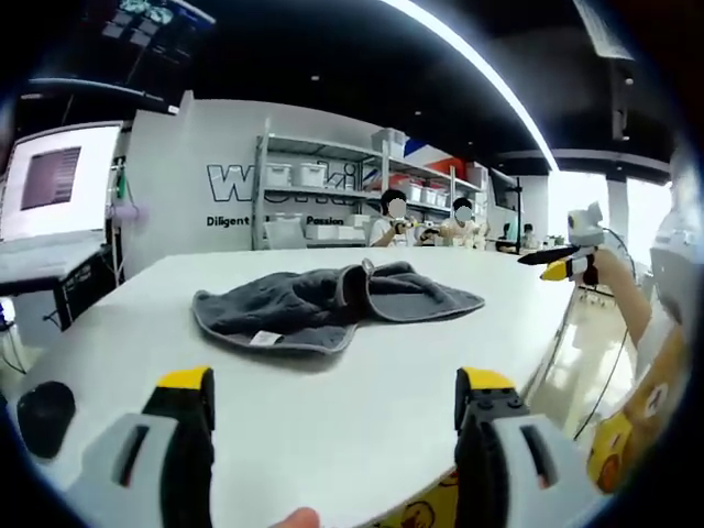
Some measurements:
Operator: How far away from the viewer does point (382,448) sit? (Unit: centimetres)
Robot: Roughly 13.3 cm.
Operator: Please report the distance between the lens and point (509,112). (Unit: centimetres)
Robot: Roughly 249.0 cm.
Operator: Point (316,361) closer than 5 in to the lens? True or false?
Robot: false
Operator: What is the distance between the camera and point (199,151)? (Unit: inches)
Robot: It's 80.0 in away.
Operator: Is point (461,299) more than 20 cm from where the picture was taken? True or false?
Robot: true
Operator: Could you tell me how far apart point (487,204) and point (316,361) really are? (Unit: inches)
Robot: About 226.5 in.
